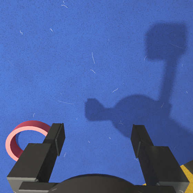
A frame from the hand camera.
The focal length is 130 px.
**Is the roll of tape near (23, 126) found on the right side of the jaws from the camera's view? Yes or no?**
no

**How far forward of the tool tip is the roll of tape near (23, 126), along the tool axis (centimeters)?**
7.3 cm

